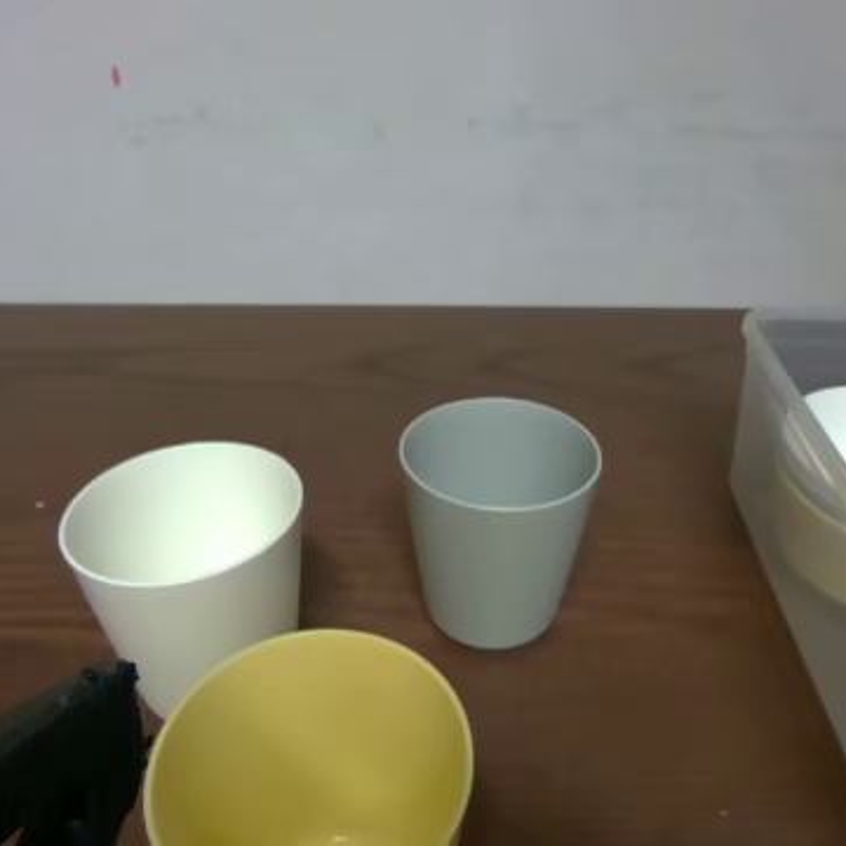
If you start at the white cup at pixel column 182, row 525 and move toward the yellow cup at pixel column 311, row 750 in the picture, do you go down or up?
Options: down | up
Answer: down
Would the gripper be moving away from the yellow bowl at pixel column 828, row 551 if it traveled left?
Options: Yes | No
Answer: Yes
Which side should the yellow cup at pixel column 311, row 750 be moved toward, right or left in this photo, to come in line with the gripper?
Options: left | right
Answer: right
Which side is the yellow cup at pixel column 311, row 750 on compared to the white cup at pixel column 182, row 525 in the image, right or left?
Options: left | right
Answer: right
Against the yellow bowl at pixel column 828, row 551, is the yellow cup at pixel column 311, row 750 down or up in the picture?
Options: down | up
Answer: down
